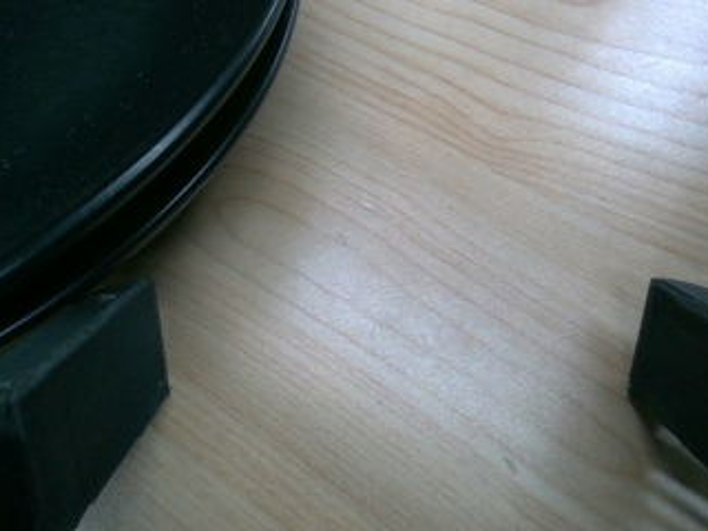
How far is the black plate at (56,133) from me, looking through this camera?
9.9 centimetres
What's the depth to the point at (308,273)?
10.7 centimetres
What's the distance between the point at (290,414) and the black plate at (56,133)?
7.5 centimetres
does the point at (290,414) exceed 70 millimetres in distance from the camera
Yes
